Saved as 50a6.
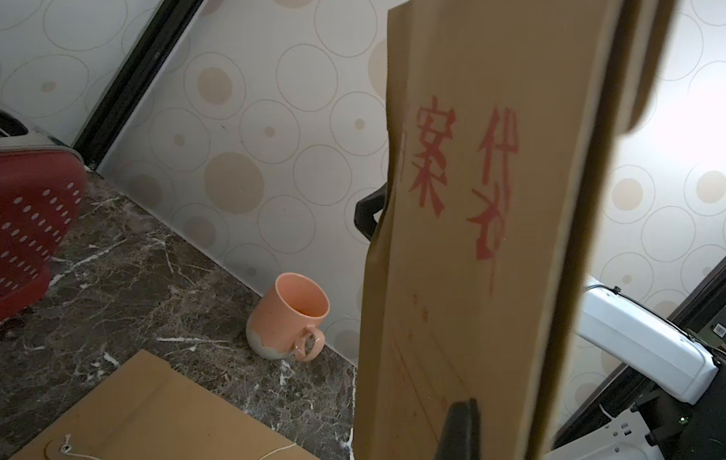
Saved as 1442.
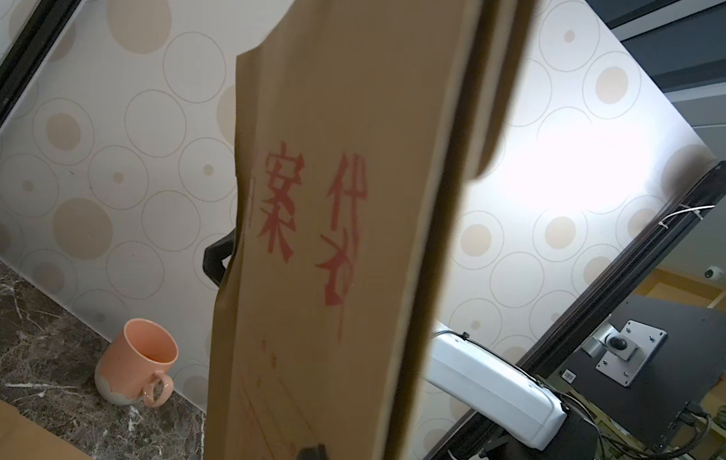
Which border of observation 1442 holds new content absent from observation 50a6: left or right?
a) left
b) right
b) right
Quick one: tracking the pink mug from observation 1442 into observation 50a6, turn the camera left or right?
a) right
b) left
a) right
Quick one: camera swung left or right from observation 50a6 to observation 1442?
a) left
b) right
b) right
